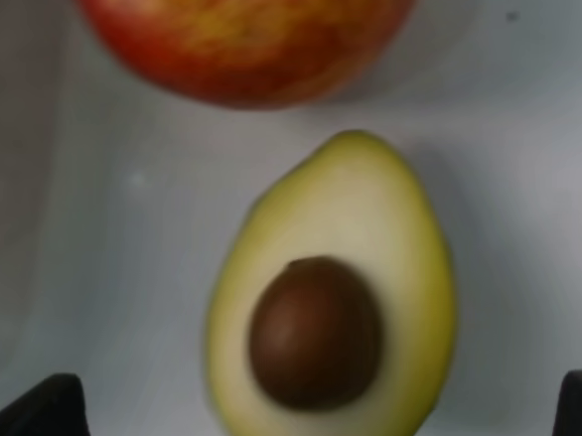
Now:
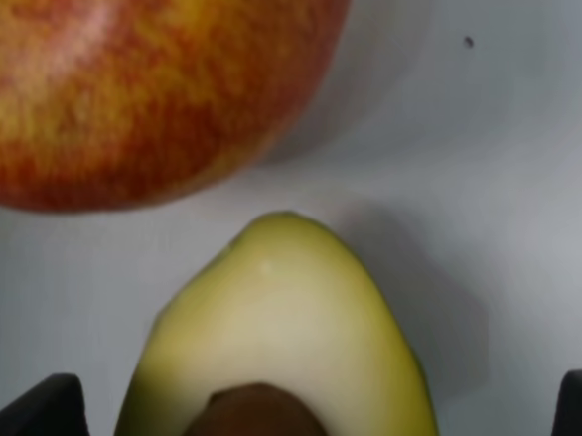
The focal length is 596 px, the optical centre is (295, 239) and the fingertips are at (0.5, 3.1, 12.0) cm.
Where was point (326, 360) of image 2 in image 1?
[376, 242]
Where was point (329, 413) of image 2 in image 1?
[373, 281]
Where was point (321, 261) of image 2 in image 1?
[381, 168]
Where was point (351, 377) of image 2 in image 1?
[393, 256]
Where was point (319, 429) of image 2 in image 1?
[365, 292]
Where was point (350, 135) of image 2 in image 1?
[410, 85]
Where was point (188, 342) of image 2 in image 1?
[274, 223]
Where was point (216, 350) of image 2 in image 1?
[295, 229]
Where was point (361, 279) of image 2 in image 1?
[410, 185]
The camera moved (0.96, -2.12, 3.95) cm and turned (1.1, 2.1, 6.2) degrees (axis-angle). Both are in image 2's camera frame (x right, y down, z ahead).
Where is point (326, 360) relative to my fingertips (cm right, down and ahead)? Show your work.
Match in image 1: (376, 242)
Lens distortion: small
Without the rotation = (376, 242) rotated by (-1.1, -2.1, -6.2) degrees = (354, 246)
Disparity in y = 246 − 360 = -114 px
Pixels from centre = 246 − 239 = 7 px
Depth = (focal length × move down − pixels from centre × move ahead) / disparity = (596 × (-2.12) − 7 × 3.95) / (-114) = (-1263.52 − 27.65) / (-114) = -1291.17 / (-114) = 11.3 cm
Right of the camera = (x − centre x) × depth / focal length = (326 − 295) × 11.3 / 596 = 0.6 cm
Down from the camera = (y − centre y) × depth / focal length = (360 − 239) × 11.3 / 596 = 2.3 cm
From the fingertips = (right, down, depth) − fingertips = (0.6, 2.3, 11.3) − (0.5, 3.1, 12.0) = (0.1, -0.8, -0.7) cm
Between the fingers? yes
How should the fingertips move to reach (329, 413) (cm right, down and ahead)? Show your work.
Match in image 1: (373, 281)
Lens distortion: small
Without the rotation = (373, 281) rotated by (-1.1, -2.1, -6.2) degrees = (356, 285)
Disparity in y = 285 − 413 = -128 px
Pixels from centre = 285 − 239 = 46 px
Depth = (focal length × move down − pixels from centre × move ahead) / disparity = (596 × (-2.12) − 46 × 3.95) / (-128) = (-1263.52 − 181.7) / (-128) = -1445.22 / (-128) = 11.3 cm
Right of the camera = (x − centre x) × depth / focal length = (329 − 295) × 11.3 / 596 = 0.6 cm
Down from the camera = (y − centre y) × depth / focal length = (413 − 239) × 11.3 / 596 = 3.3 cm
From the fingertips = (right, down, depth) − fingertips = (0.6, 3.3, 11.3) − (0.5, 3.1, 12.0) = (0.1, 0.2, -0.7) cm
Between the fingers? yes
